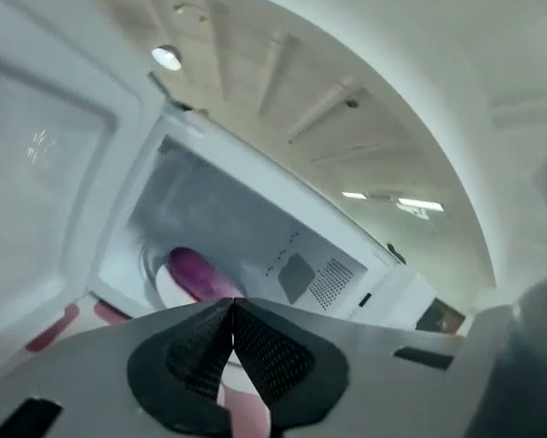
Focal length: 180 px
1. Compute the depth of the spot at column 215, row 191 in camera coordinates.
Around 39.0 centimeters.
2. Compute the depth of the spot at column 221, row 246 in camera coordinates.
Around 41.4 centimeters.
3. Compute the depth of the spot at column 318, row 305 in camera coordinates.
Around 26.1 centimeters.
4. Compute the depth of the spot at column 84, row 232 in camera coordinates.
Around 10.3 centimeters.
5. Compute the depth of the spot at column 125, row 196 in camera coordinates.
Around 13.5 centimeters.
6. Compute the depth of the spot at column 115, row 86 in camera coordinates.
Around 6.2 centimeters.
